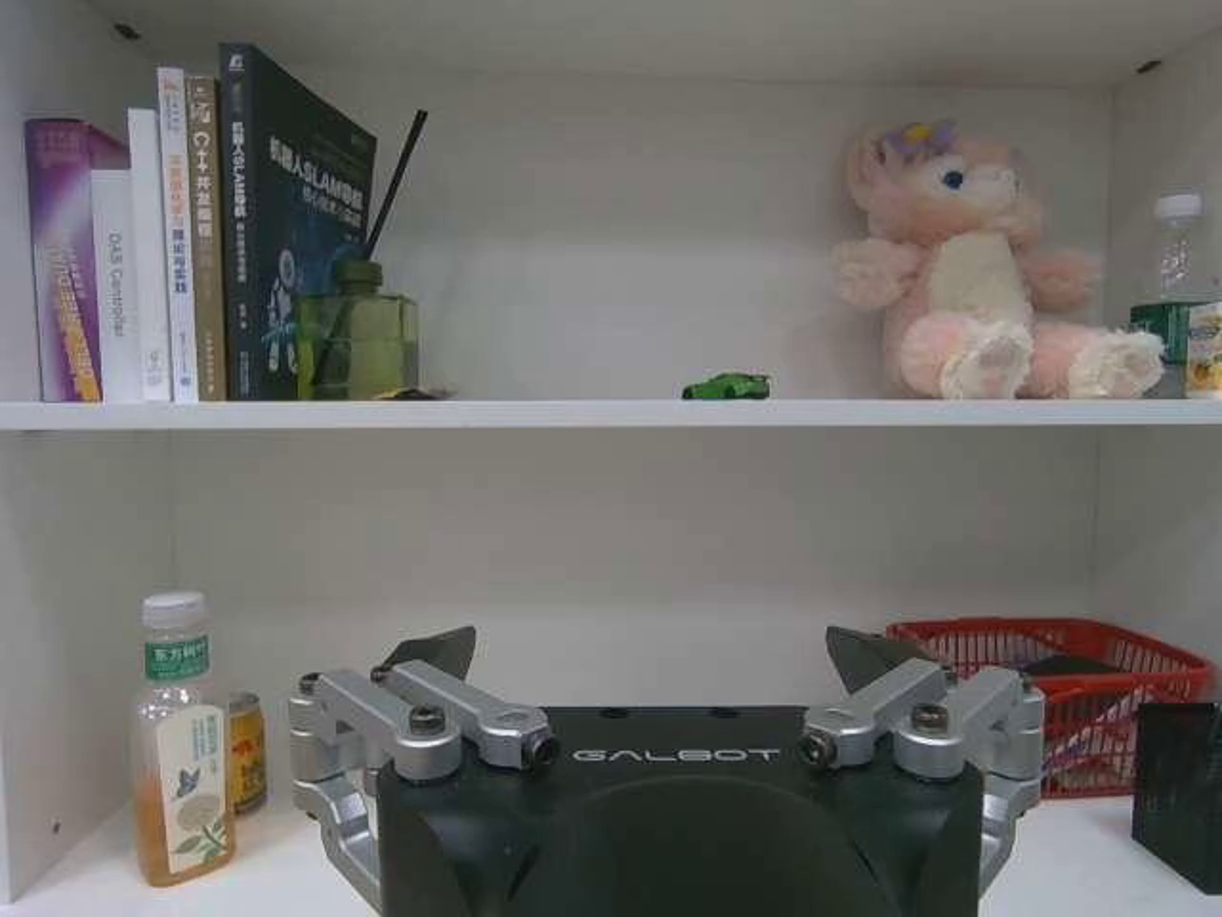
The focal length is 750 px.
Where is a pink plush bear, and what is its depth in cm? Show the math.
Pixel: (951, 268)
Opposite edges: (886, 358), (1038, 238)
Span in pixels = √((1038 - 886)² + (358 - 238)²) = 194 px
Physical span ≈ 18.6 cm
Depth = focal length · physical span / span in pixels = 750 · 18.6 / 194 = 71.9 cm
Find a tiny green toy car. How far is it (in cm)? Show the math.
Pixel: (745, 383)
Opposite edges: (686, 385), (768, 385)
Span in pixels = 768 - 686 = 82 px
Physical span ≈ 7.3 cm
Depth = focal length · physical span / span in pixels = 750 · 7.3 / 82 = 66.8 cm
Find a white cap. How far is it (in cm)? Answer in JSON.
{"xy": [167, 610], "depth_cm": 54.1}
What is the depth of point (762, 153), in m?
0.758
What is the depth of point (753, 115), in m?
0.753
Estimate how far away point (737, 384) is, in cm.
62.0
